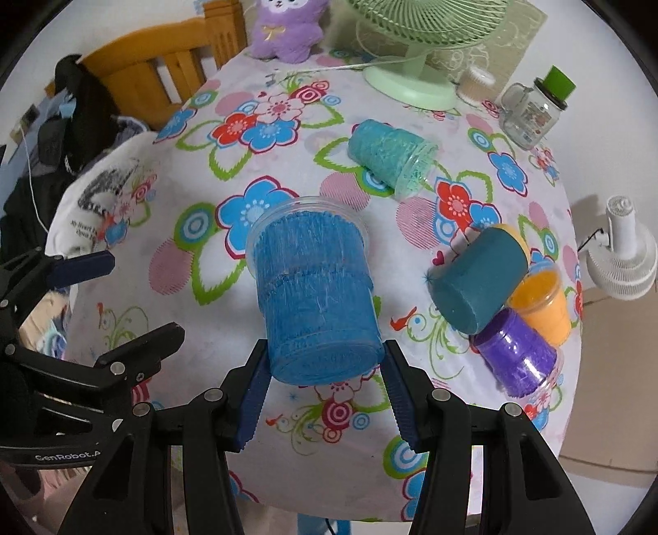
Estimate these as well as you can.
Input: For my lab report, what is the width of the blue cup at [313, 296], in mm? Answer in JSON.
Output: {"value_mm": 55}
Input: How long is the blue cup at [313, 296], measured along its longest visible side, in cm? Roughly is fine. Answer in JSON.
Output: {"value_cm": 9}
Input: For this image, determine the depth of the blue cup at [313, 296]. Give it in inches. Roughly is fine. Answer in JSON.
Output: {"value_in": 4}
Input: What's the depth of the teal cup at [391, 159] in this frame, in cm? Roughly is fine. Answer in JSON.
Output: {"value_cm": 21}
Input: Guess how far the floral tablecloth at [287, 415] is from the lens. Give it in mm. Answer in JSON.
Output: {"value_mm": 198}
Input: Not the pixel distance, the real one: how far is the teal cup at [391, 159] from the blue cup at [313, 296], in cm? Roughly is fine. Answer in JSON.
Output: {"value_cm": 18}
